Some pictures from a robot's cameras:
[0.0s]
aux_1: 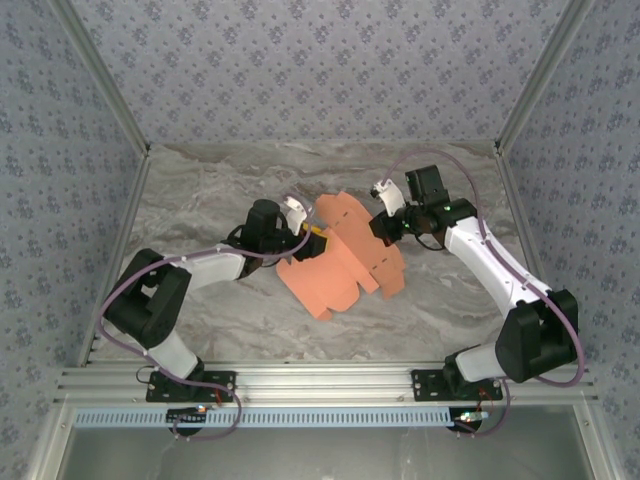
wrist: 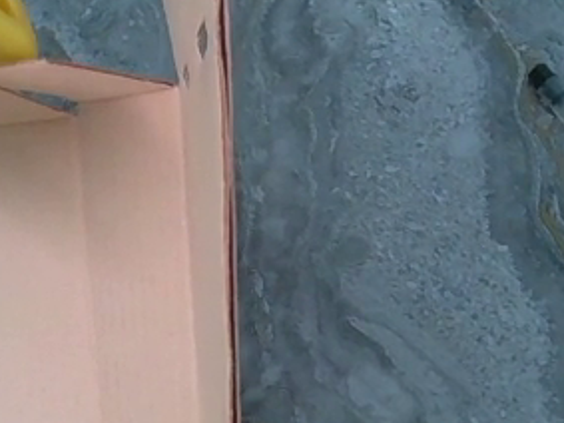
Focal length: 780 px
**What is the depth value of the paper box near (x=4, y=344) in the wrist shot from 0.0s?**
About 9.1 in

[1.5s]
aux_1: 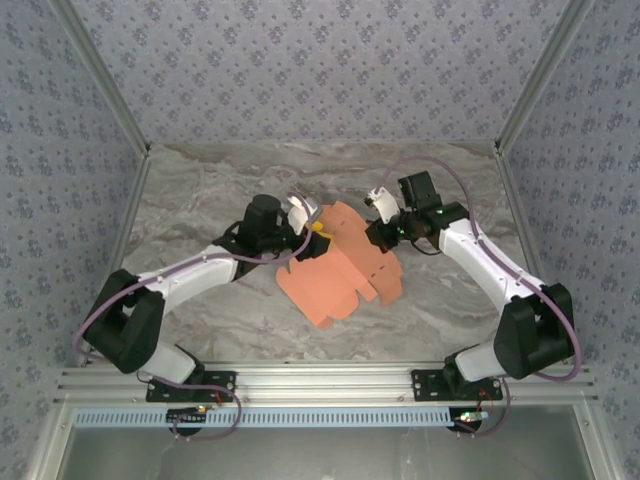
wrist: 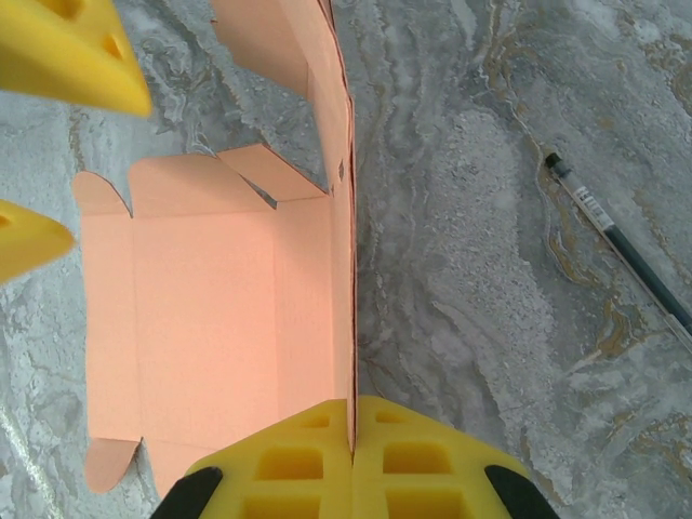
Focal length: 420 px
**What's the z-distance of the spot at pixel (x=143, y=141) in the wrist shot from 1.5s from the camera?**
About 12.8 in

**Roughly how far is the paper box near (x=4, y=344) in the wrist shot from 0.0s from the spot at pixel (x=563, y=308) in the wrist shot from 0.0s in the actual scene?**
About 7.1 in

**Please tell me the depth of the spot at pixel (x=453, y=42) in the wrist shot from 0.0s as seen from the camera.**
About 11.5 in

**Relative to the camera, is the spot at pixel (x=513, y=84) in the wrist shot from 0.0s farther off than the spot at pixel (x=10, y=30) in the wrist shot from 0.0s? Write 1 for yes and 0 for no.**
1

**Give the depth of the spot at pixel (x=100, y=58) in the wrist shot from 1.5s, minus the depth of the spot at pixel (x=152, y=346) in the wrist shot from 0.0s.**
-4.0 in

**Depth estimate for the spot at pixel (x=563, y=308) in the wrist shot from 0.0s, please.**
About 10.4 in

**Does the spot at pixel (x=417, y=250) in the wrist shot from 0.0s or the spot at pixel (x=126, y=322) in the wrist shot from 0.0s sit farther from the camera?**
The spot at pixel (x=417, y=250) in the wrist shot from 0.0s

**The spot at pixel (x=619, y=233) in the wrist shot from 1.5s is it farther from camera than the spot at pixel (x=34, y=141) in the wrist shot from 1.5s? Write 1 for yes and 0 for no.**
0

